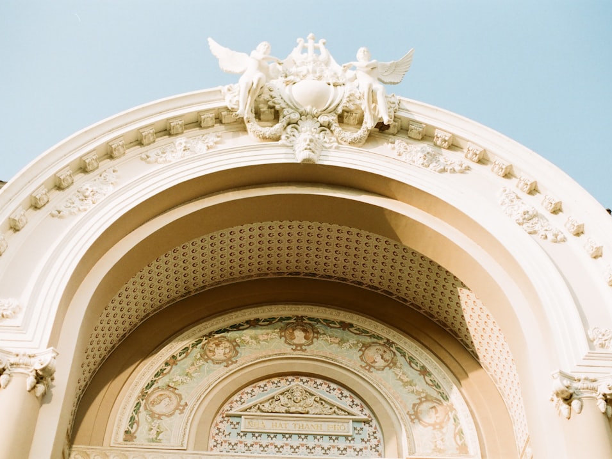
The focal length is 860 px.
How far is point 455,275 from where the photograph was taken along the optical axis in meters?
12.2

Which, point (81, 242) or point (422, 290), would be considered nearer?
point (81, 242)

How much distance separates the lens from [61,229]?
11446 millimetres

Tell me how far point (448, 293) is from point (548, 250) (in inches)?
72.8

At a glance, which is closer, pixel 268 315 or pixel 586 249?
pixel 586 249

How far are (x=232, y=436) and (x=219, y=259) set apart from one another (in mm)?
2654

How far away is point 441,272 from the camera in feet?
41.7

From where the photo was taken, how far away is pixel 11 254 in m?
11.1

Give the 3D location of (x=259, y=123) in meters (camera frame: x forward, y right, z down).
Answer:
(12.88, -0.69, -1.58)

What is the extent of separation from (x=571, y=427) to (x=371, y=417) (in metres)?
3.69

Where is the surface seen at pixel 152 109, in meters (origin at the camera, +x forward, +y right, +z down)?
(12.51, -2.22, -1.73)

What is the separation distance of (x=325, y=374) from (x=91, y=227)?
4259 mm

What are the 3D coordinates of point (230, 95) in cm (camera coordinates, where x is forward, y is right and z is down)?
(1272, -111, -197)

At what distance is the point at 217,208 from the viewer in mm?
12414

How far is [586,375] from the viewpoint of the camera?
399 inches

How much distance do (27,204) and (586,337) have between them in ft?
24.2

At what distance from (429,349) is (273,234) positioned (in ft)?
9.99

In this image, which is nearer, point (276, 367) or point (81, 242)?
point (81, 242)

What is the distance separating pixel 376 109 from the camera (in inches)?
496

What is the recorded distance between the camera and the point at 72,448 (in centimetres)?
1193

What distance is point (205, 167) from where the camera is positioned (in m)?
12.3
